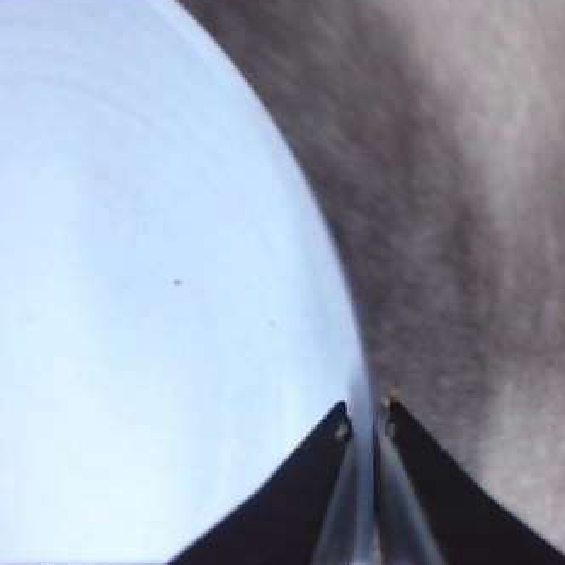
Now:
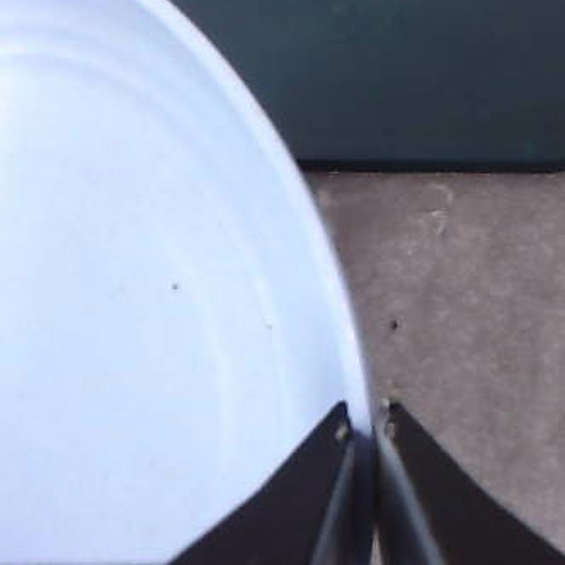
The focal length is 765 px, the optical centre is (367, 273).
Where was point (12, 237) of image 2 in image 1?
out of view
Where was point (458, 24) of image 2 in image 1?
out of view
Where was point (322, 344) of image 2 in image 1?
moved
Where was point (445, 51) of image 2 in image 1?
out of view
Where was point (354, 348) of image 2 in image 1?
moved
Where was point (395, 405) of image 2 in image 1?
on the gripper
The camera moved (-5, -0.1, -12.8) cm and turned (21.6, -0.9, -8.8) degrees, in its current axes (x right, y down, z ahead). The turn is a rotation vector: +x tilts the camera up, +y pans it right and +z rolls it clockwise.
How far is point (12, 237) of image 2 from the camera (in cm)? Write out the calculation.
In image 1: out of view, so can't triangulate
Estimated depth ≈ 18.1 cm
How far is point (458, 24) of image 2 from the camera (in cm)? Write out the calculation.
In image 1: out of view, so can't triangulate
Estimated depth ≈ 33.2 cm
